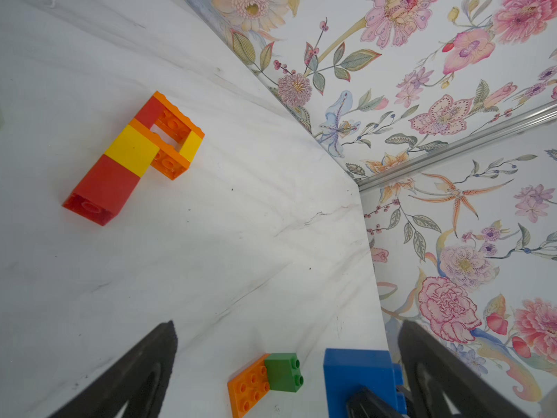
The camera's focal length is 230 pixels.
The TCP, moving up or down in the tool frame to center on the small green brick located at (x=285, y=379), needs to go 190 mm down.
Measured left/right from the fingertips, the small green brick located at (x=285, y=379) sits 3 mm left.
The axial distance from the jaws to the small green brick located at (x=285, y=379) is 86 mm.
